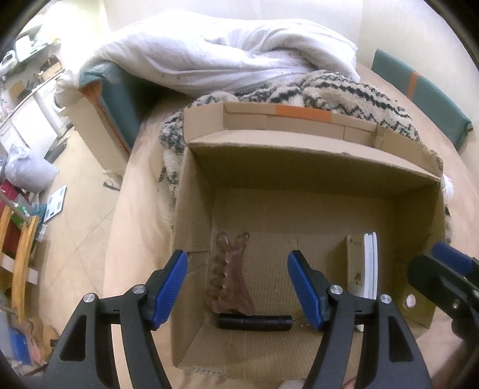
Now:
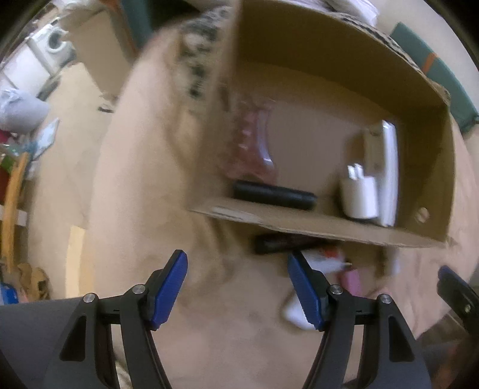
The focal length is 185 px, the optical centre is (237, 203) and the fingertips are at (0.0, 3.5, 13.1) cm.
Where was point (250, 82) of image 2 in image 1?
[225, 216]
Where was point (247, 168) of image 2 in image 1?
[227, 304]
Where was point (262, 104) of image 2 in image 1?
[237, 240]
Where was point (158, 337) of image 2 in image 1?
out of view
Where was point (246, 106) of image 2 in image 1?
[223, 246]
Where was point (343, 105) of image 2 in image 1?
[323, 217]
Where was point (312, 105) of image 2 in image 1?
[289, 229]
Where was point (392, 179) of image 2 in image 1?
[371, 285]
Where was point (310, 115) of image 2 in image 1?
[286, 241]
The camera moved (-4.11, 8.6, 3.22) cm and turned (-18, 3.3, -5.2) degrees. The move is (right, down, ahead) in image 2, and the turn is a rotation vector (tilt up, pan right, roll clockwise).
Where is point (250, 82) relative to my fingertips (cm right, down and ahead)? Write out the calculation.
Match in image 1: (225, 216)
Lens distortion: too large to triangulate
Depth by eye ≈ 18.4 cm
Right of the camera ≈ 1.5 cm
Down from the camera ≈ -14.3 cm
Offset = (right, down, depth) − fingertips = (1.5, -14.3, 18.4) − (0.0, 3.5, 13.1) = (1.5, -17.8, 5.3) cm
Is that point where the fingertips would close? no
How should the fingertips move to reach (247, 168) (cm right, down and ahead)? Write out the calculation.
Match in image 1: (227, 304)
Lens distortion: too large to triangulate
Depth by eye ≈ 18.9 cm
Right of the camera = (x − centre x) × depth ÷ focal length = (247 − 237) × 18.9 ÷ 185 = 1.0 cm
Down from the camera = (y − centre y) × depth ÷ focal length = (168 − 203) × 18.9 ÷ 185 = -3.6 cm
Offset = (right, down, depth) − fingertips = (1.0, -3.6, 18.9) − (0.0, 3.5, 13.1) = (1.0, -7.1, 5.8) cm
Is that point where the fingertips would close? no
